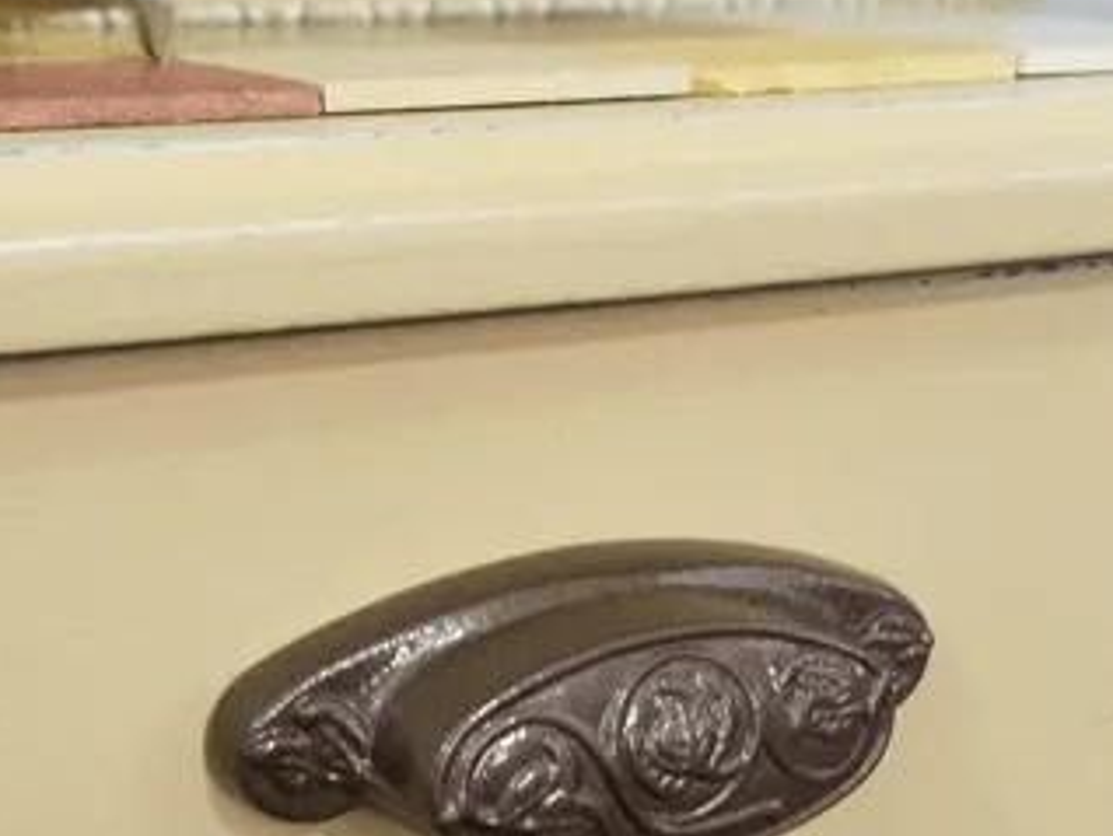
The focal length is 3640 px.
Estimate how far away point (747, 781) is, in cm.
52.4
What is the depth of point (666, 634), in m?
0.52
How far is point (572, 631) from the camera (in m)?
0.52
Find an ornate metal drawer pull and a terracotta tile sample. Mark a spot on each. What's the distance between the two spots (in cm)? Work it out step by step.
Ornate metal drawer pull: pixel (586, 704), depth ~ 51.3 cm
Terracotta tile sample: pixel (68, 96), depth ~ 50.7 cm
Offset in the image plane ~ 11.2 cm
Depth offset = 51.3 - 50.7 = 0.6 cm
Distance = sqrt(offset in the image plane**2 + depth offset**2) = sqrt(11.2**2 + 0.6**2) = 11.2 cm
